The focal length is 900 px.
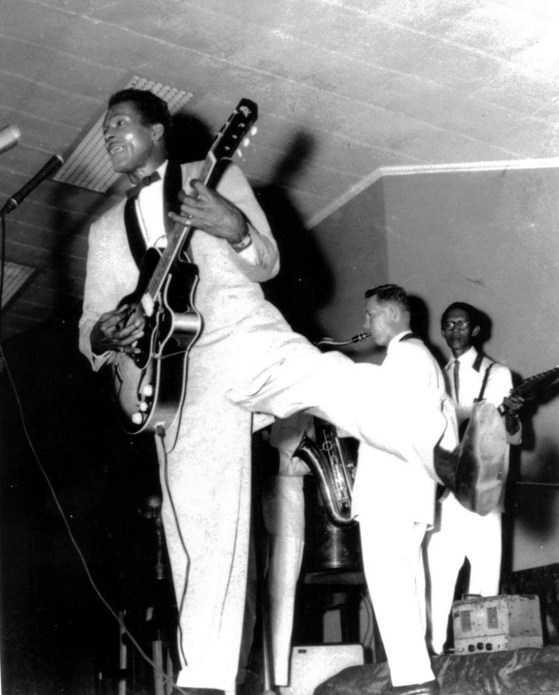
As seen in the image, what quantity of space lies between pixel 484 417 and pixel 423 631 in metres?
1.52

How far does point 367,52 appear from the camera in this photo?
16.7 feet

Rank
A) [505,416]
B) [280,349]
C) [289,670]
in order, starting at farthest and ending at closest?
[505,416] → [289,670] → [280,349]

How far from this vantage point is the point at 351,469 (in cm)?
473

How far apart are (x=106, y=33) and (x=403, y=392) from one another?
3.30 m

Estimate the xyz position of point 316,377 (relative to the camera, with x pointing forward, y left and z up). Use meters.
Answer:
(2.77, -0.12, -0.09)

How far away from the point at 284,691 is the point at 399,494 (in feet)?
3.78

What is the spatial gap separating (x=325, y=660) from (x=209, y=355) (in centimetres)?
207

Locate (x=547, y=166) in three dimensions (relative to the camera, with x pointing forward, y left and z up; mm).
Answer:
(5652, -1689, 1143)

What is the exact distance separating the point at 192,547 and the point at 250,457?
337 mm

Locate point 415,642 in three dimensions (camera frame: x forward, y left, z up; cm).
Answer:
(353, -54, -116)

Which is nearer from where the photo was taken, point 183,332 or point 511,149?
point 183,332

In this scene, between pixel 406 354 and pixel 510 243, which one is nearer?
pixel 406 354

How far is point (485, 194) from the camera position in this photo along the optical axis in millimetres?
5953

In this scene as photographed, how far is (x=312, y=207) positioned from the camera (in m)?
7.17

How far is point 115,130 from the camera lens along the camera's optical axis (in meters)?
3.38

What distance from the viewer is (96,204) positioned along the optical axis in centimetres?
696

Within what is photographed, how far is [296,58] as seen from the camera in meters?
5.20

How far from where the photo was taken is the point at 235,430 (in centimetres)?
290

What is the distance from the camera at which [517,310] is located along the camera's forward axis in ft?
18.8

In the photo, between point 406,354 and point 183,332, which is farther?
point 406,354

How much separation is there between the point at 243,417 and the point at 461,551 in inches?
90.8

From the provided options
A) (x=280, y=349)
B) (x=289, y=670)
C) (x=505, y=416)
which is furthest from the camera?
(x=505, y=416)
